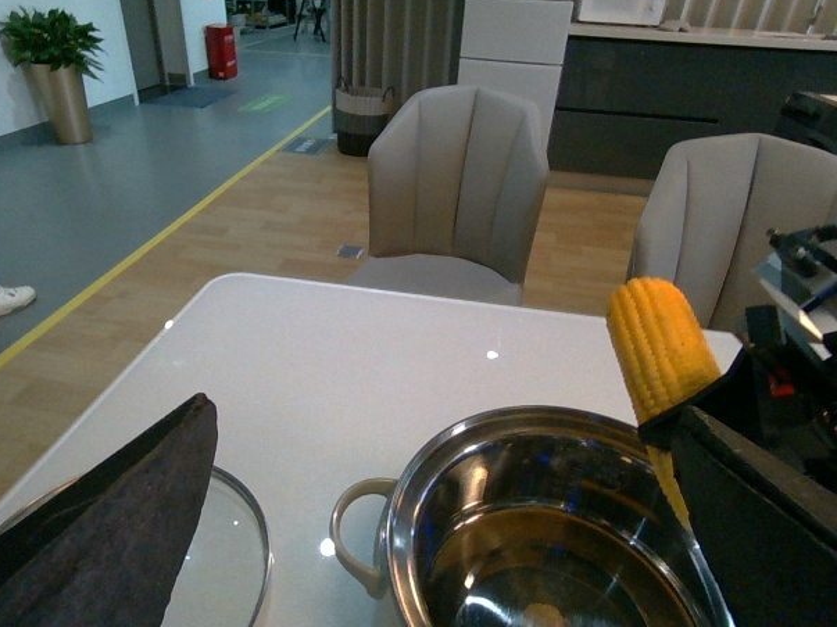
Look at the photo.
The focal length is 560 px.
### How far must the jaws travel forward to reach the level of the pot at x=414, y=509 (mm)?
159 millimetres

### how much distance between gripper fingers and the corn cob at x=660, y=340
Give it in mm.
206 millimetres

### Gripper-frame vertical error to the pot at x=414, y=509 (mm)?
Down by 218 millimetres

